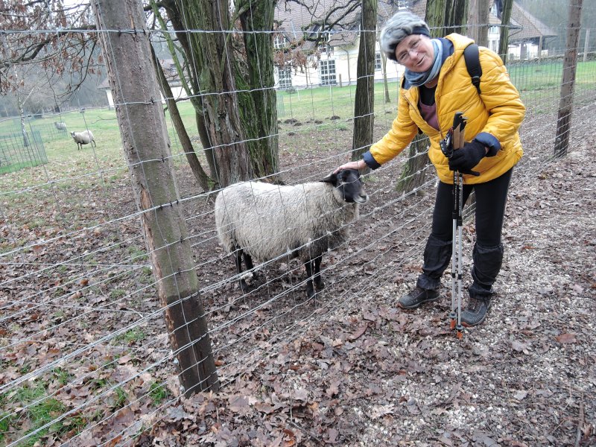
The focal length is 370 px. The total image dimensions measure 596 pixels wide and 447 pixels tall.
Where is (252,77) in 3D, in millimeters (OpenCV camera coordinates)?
(-705, -2254, 5770)

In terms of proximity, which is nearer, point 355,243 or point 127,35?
point 127,35

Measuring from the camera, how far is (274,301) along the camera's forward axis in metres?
4.64

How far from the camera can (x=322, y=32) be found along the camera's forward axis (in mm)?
3270

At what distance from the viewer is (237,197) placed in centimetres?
481

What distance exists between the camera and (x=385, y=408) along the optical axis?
2.75m

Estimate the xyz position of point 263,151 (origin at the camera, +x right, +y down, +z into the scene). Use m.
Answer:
(-0.57, -1.18, 6.15)

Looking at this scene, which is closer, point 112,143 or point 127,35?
point 127,35

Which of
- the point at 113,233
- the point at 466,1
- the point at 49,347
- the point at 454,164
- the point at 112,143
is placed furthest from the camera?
the point at 112,143

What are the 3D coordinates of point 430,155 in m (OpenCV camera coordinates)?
(1.18, -0.61, 3.33)

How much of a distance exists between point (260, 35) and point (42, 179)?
10.5 metres

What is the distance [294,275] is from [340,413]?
8.39 ft

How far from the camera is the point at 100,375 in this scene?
11.0ft

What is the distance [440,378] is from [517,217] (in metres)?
3.72

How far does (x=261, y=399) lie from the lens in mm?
2879

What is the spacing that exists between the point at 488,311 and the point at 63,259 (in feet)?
20.4

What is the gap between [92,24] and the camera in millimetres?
6875

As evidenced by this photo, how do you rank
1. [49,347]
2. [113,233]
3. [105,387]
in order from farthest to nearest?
[113,233]
[49,347]
[105,387]

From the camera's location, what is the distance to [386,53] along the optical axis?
8.91 ft

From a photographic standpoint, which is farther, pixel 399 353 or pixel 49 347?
pixel 49 347

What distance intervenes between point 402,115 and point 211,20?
129 inches

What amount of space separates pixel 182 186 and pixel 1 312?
16.6ft

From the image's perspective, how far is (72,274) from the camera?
18.6 ft
